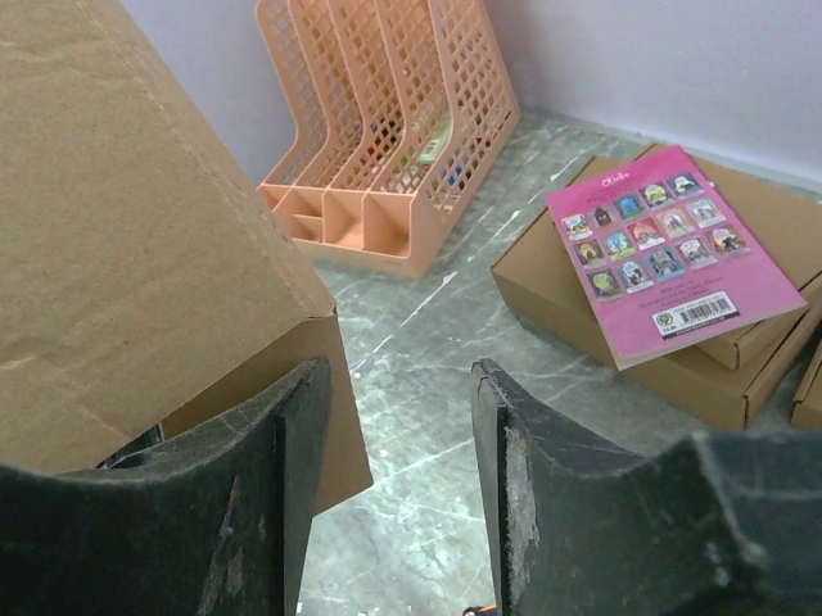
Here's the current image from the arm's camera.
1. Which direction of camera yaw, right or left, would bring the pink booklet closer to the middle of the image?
Right.
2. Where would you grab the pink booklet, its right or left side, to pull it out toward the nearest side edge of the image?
Right.
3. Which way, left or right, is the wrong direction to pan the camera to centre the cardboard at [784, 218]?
Left.
